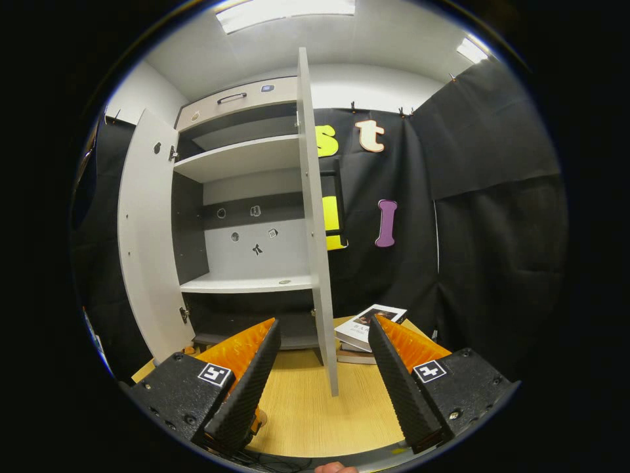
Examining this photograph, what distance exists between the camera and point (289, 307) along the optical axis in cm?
79.4

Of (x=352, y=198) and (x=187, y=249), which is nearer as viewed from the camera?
(x=187, y=249)

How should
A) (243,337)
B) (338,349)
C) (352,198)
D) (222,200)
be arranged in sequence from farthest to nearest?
(352,198) > (222,200) > (338,349) > (243,337)

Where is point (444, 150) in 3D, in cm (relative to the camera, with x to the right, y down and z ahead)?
(73.3, -58.8, 82.7)

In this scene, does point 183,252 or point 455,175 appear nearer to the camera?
point 183,252

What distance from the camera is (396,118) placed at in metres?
1.041

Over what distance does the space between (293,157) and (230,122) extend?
1.004 feet

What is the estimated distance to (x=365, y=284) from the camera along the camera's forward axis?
40.88 inches

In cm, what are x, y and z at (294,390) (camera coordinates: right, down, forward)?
(-6.0, 47.1, 37.2)

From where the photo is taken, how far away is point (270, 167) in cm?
74.1

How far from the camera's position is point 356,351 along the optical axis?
49.8cm

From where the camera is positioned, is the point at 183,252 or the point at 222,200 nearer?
the point at 183,252

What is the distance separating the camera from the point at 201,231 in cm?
77.3

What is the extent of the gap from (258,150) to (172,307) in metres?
0.639

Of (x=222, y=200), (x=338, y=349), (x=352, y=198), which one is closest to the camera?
(x=338, y=349)

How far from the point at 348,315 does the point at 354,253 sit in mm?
401

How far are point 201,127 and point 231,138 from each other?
0.187 metres

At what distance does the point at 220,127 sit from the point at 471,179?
3.791ft

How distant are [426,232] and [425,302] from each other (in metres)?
0.502

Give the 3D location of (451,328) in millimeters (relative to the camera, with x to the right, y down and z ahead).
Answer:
(826, 599, 833)

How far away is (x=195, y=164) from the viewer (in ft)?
1.768

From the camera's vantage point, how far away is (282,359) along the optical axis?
539mm

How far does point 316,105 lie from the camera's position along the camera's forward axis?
103.0cm
